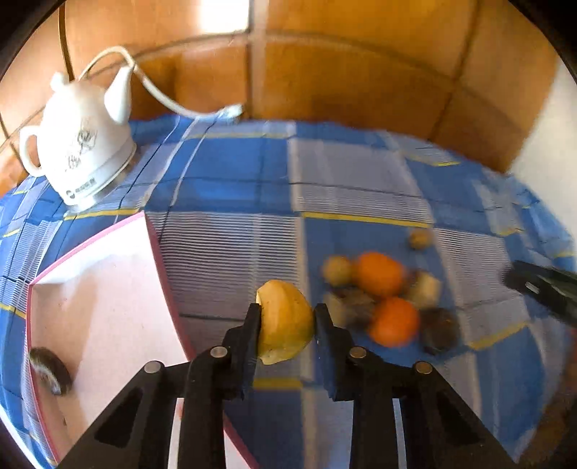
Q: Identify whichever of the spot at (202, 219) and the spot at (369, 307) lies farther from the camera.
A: the spot at (202, 219)
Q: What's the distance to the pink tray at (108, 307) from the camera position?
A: approx. 14.8 cm
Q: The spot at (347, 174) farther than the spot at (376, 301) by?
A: approx. 12.2 cm
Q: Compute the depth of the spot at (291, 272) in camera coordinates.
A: approx. 19.3 cm
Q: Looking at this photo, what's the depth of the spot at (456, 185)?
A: approx. 30.7 cm
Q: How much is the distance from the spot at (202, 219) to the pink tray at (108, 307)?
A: approx. 13.0 cm
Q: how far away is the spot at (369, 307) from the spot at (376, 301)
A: approx. 0.9 cm
